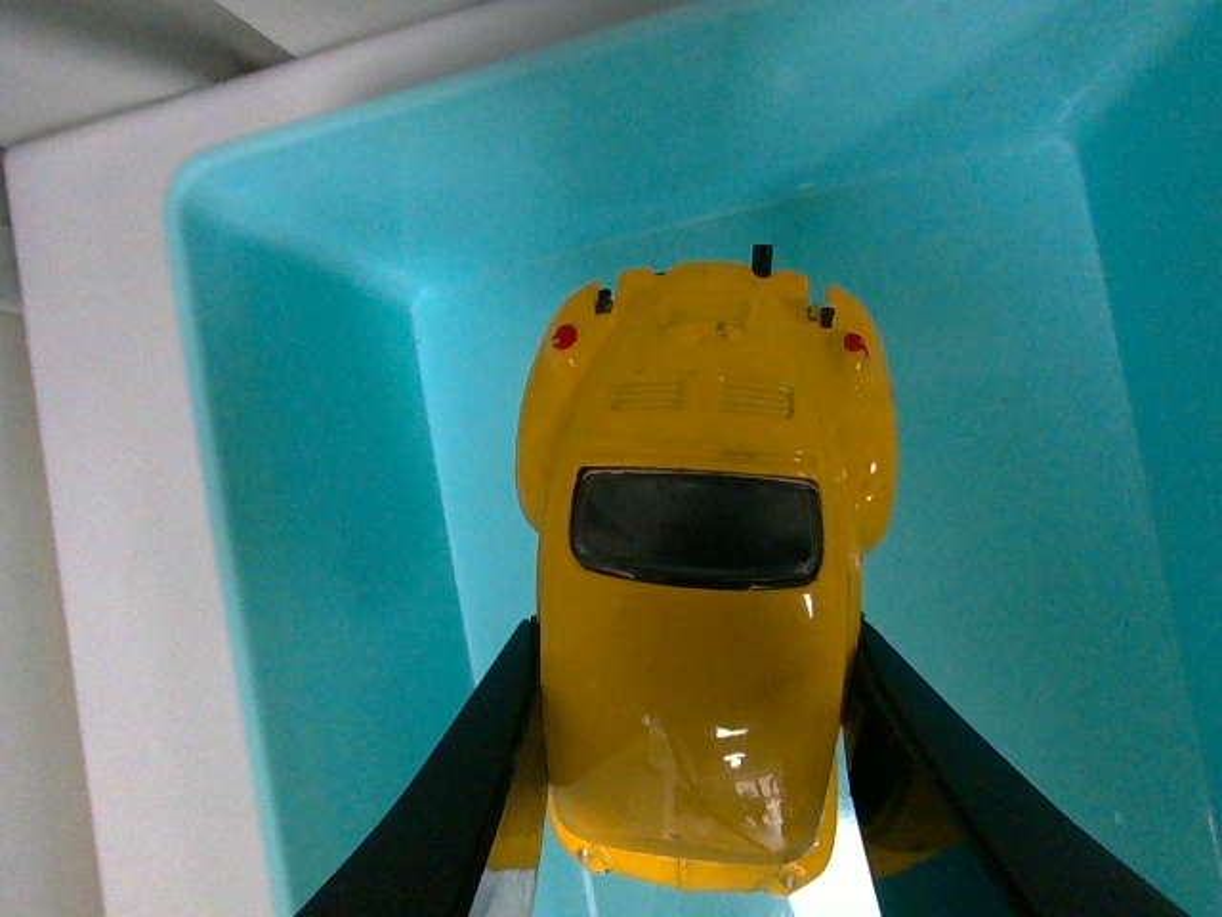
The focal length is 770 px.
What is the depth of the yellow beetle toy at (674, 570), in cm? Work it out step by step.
Real span ≈ 3.4 cm
Edges: (539, 570), (860, 570)
Span in the image = 860 - 539 = 321 px
Distance = focal length * real span / span in the image = 770 * 3.4 / 321 = 8.2 cm
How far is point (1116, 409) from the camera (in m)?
0.230
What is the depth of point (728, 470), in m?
0.077
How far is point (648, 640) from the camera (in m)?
0.079
